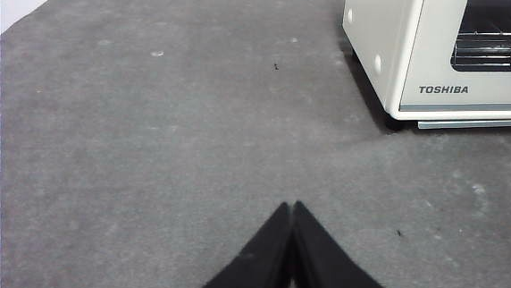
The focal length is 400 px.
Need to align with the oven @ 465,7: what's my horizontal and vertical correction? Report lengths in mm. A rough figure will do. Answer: 124mm to the right and 40mm up
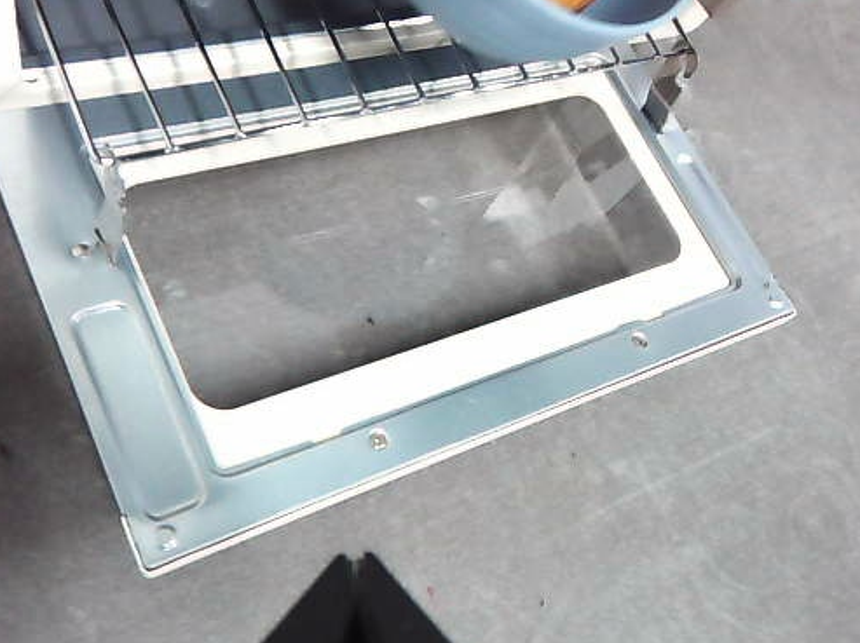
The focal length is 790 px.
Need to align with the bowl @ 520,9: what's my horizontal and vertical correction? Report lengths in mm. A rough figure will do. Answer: 46mm to the right and 92mm up
